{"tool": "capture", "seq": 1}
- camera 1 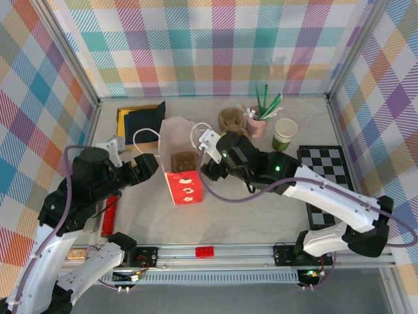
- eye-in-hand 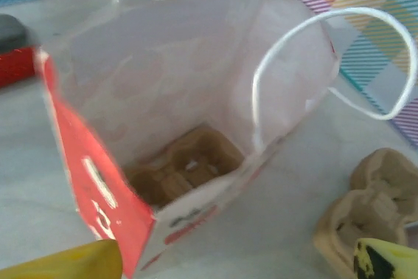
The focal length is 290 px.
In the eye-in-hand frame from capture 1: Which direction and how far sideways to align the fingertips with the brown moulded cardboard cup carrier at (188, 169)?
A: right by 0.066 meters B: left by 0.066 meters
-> B: left by 0.066 meters
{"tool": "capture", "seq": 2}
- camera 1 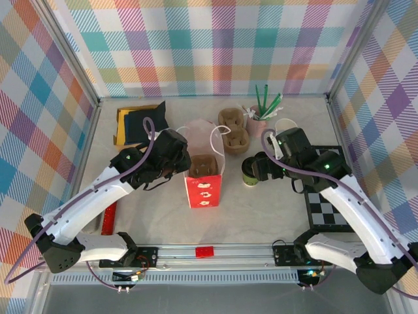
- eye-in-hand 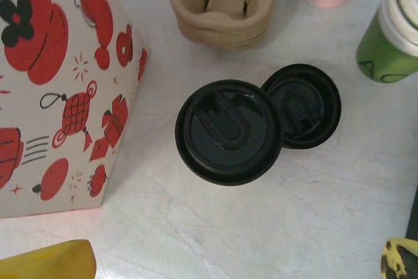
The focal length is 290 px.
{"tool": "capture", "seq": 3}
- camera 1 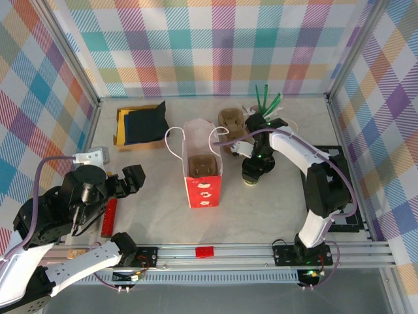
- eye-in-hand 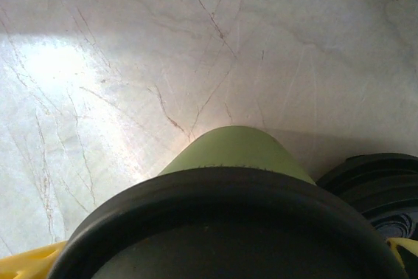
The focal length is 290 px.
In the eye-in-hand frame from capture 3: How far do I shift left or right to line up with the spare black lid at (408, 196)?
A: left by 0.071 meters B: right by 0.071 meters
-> B: right by 0.071 meters
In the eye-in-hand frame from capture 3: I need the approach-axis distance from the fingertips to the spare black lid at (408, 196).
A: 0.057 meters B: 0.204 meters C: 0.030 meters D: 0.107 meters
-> C: 0.030 meters
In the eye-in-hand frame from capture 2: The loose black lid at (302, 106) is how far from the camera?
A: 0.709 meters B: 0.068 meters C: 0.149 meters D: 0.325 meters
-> D: 0.325 meters
